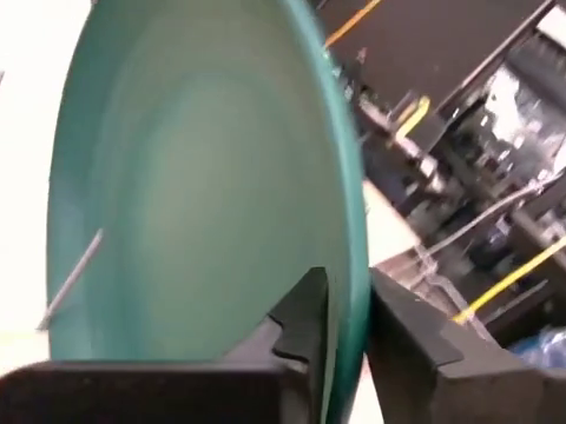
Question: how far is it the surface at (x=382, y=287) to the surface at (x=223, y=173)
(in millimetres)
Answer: 82 millimetres.

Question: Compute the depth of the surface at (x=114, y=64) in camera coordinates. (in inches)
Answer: 7.6 inches.

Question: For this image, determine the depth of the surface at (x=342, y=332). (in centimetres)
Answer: 7.9 centimetres.

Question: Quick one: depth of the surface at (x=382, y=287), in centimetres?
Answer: 8.5 centimetres.

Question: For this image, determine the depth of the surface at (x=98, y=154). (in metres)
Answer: 0.215 metres.

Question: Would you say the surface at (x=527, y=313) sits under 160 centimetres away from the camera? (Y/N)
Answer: Y.

